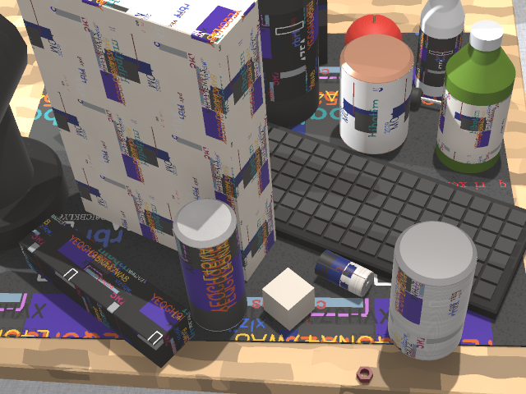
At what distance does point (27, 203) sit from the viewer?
35.22 inches

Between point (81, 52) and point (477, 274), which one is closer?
point (81, 52)

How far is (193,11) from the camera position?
0.663 m

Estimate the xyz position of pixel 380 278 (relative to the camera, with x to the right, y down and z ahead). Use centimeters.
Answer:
(11.2, 7.8, 85.2)

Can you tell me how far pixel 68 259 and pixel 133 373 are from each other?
12.5 centimetres

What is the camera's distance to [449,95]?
34.40 inches

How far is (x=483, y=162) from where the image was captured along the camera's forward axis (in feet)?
3.027

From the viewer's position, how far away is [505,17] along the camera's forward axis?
1.099 meters

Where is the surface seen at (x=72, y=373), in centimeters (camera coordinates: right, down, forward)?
(-17.4, 16.2, 81.5)

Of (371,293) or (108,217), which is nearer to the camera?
(371,293)

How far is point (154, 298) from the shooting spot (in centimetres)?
80.4

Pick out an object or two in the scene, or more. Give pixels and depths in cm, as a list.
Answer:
- can [375,93]: 88.6 cm
- battery [343,272]: 82.9 cm

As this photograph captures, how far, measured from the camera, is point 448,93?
87.5 centimetres

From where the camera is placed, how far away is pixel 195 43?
64.9 centimetres

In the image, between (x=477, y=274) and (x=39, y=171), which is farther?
(x=39, y=171)

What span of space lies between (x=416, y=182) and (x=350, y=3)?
1.072 feet

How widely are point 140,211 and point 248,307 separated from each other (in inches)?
5.57

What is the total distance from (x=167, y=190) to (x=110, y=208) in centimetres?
10.7
